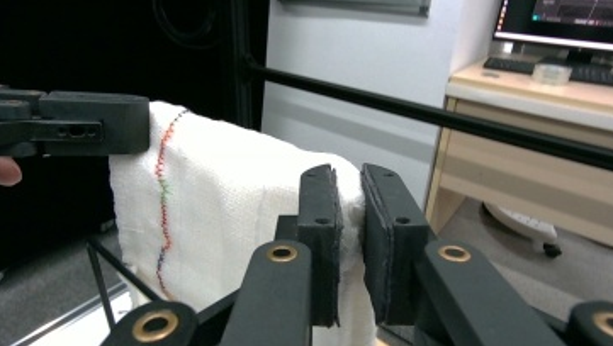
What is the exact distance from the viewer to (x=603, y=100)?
99.0cm

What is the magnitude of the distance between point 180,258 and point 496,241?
171.1cm

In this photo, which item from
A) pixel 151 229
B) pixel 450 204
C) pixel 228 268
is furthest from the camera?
pixel 450 204

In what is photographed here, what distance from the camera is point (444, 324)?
60 mm

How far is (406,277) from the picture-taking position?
78 mm

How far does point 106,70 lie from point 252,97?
0.512 m

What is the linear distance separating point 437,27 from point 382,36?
191 mm

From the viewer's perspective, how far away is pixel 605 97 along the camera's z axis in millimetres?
1018

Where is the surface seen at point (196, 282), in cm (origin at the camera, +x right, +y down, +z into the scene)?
(-5.2, 5.2, 17.6)

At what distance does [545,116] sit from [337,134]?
77.2 centimetres

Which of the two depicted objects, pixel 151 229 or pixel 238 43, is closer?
pixel 151 229

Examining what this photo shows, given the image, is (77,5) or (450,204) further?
(450,204)

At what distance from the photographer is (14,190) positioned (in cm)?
124.1

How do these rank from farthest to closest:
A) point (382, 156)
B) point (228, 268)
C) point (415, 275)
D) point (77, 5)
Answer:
point (382, 156), point (77, 5), point (228, 268), point (415, 275)

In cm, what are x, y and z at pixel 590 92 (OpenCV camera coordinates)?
(83.6, -23.8, 105.9)

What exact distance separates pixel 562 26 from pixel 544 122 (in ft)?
1.580

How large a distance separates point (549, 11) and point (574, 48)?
6.36 inches

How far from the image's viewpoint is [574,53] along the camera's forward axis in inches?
53.03

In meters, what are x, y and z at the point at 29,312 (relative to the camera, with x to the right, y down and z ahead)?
(-0.926, 0.469, 1.250)

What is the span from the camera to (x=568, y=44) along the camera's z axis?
128.8 centimetres

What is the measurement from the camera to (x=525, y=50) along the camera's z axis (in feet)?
4.788

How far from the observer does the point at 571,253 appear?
153.5 centimetres

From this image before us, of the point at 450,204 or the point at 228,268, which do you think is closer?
the point at 228,268
